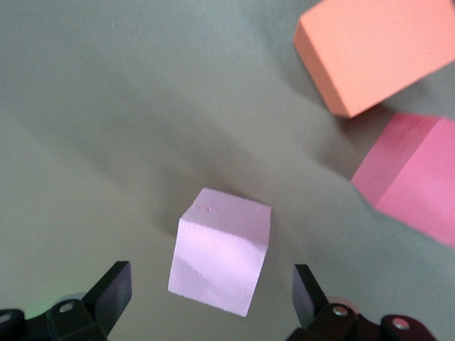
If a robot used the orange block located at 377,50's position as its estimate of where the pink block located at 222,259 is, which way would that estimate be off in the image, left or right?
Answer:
right
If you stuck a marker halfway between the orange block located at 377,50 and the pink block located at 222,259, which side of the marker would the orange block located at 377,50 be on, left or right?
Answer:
right
